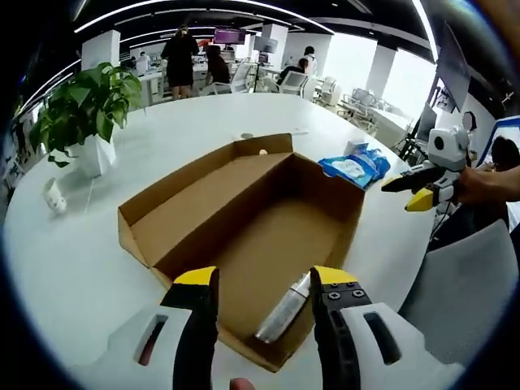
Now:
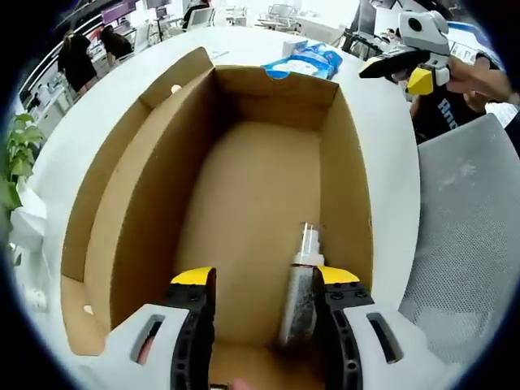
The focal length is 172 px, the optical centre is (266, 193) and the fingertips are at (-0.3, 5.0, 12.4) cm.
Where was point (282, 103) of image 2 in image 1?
[326, 193]
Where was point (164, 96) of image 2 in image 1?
[252, 152]
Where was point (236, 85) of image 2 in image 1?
[302, 168]
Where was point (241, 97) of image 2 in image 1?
[302, 179]
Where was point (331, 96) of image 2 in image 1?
[357, 200]
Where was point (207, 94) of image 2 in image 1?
[280, 170]
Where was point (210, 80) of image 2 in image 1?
[286, 162]
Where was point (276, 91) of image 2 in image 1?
[325, 183]
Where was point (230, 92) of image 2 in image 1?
[297, 169]
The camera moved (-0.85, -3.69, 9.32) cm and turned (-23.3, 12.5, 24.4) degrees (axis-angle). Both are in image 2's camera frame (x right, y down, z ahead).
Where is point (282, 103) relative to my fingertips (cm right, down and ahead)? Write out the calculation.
In image 1: (326, 193)
Lens distortion: too large to triangulate
Depth ≈ 19.9 cm
Right of the camera ≈ 2.1 cm
Down from the camera ≈ -11.5 cm
From the fingertips = (right, down, depth) − fingertips = (2.1, -11.5, 19.9) − (-0.3, 5.0, 12.4) = (2.4, -16.5, 7.5) cm
Between the fingers? no
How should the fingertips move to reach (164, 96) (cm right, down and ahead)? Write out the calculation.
In image 1: (252, 152)
Lens distortion: too large to triangulate
Depth ≈ 19.7 cm
Right of the camera ≈ -15.6 cm
Down from the camera ≈ -14.8 cm
From the fingertips = (right, down, depth) − fingertips = (-15.6, -14.8, 19.7) − (-0.3, 5.0, 12.4) = (-15.3, -19.8, 7.3) cm
Between the fingers? no
